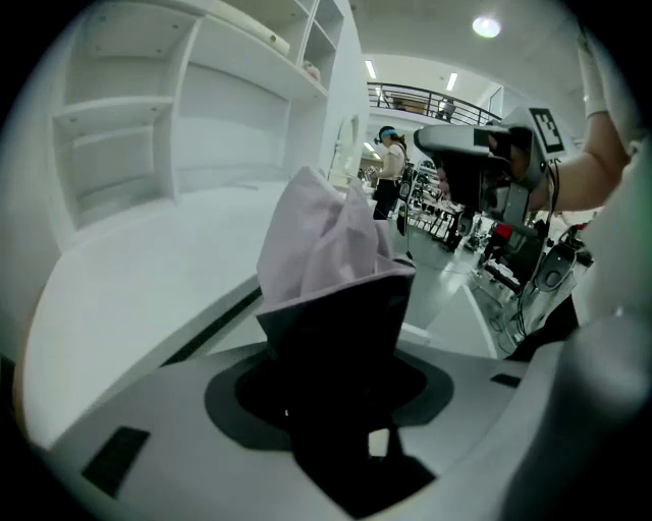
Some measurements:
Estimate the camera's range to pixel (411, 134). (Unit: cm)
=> ~300.1 centimetres
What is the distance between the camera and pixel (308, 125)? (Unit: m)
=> ~0.672 metres
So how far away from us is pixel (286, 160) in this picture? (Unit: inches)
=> ~31.8 inches
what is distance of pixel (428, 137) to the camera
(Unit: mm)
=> ~115 millimetres
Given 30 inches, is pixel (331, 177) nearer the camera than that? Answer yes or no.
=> no
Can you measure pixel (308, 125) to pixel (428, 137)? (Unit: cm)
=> ~85.0 centimetres
